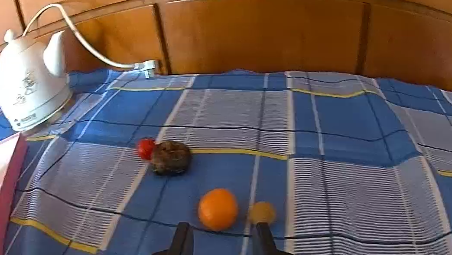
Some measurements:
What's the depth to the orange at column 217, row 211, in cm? About 23.1 centimetres.
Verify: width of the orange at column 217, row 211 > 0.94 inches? Yep.
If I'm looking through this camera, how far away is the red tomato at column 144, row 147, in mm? About 313 millimetres.
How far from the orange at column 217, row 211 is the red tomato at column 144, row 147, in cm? About 13.5 centimetres.
